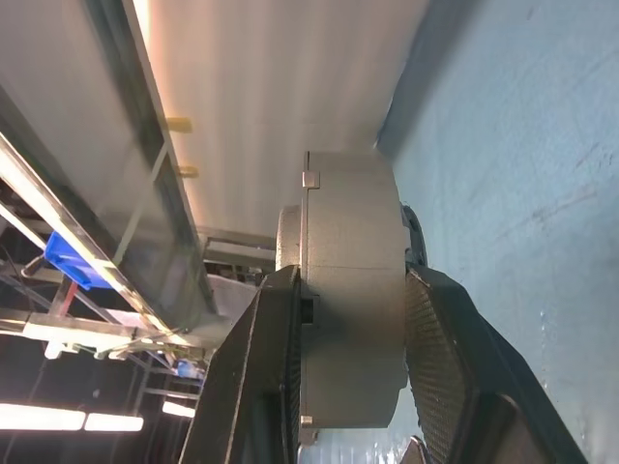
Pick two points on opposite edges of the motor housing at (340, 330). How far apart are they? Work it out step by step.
True size ≈ 7.4 cm
Opposite edges: (337, 427), (346, 155)
Size in pixels = √((346 − 337)² + (427 − 155)²) = 272 px
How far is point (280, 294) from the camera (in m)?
0.076
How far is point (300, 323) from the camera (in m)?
0.082
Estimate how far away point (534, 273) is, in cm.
22.4
